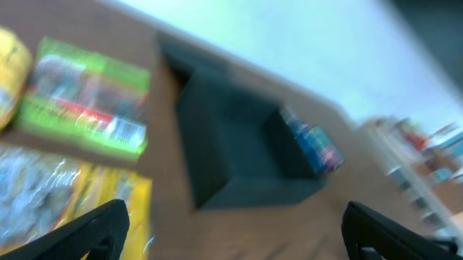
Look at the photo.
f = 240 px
To push the green packet located at (82, 107) out of the shot without it ever being centred, should the camera turn left or right? right
Is there more horizontal room between the green packet located at (82, 107) and the right edge of the photo than between it and the left edge? yes
